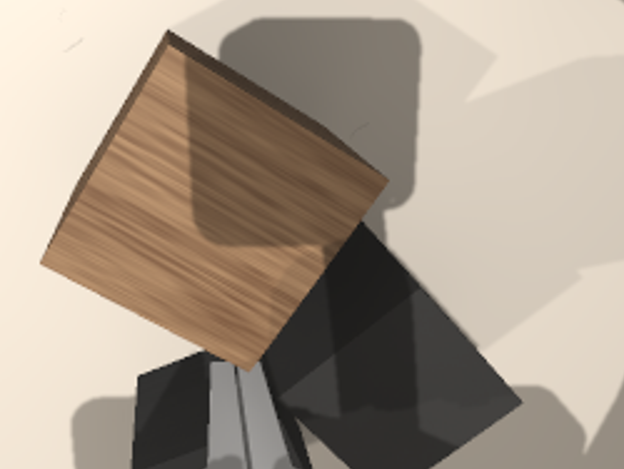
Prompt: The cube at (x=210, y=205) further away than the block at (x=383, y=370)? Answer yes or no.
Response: no

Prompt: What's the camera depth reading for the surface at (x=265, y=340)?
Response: 12.1 cm

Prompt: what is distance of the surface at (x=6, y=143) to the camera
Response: 13.7 cm

